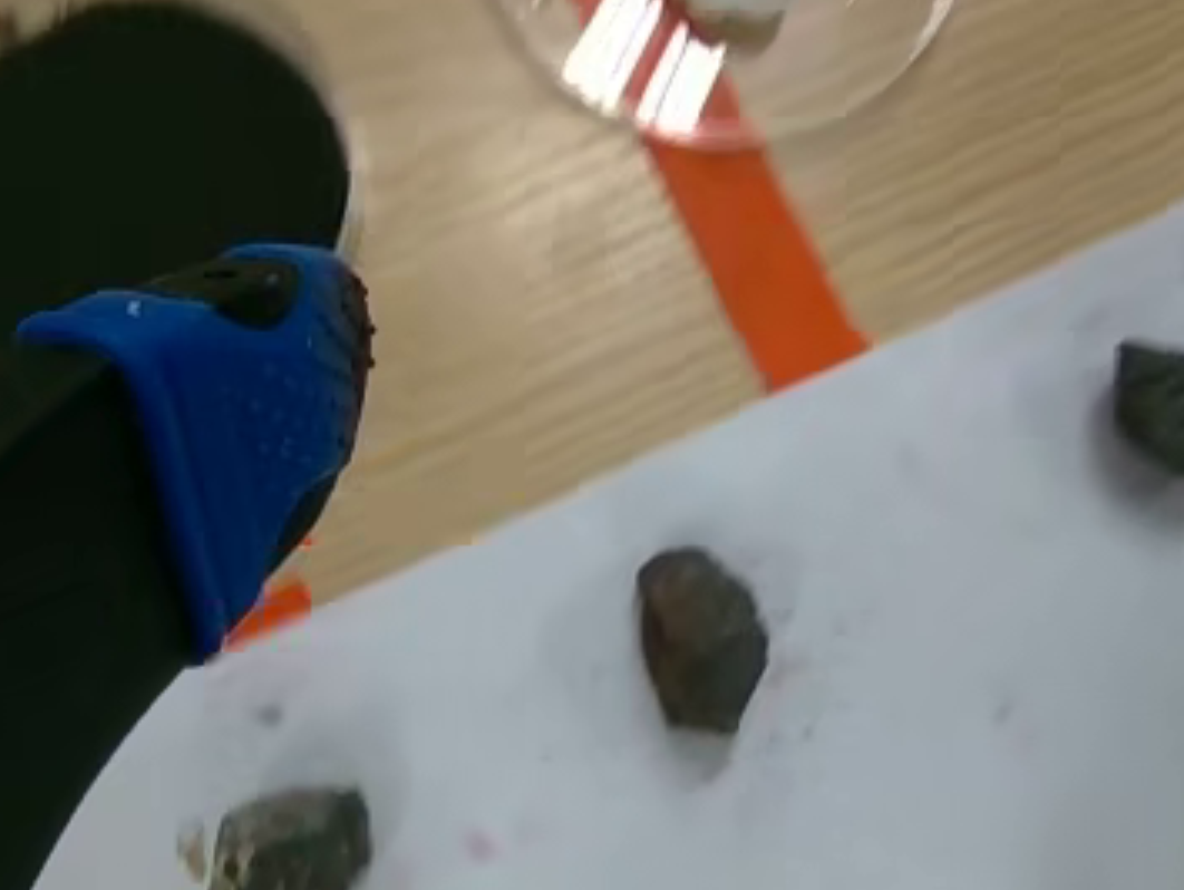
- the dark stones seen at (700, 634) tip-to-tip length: 29 mm
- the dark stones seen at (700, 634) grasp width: 19 mm
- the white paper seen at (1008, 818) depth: 215 mm
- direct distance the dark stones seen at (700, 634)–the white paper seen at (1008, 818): 63 mm
